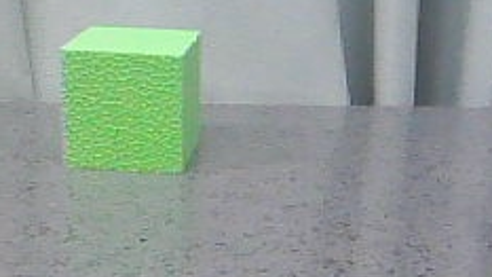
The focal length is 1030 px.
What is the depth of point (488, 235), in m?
0.447
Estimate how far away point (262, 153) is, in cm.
54.9
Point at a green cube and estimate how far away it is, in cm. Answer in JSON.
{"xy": [134, 89], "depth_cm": 49.8}
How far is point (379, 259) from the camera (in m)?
0.419
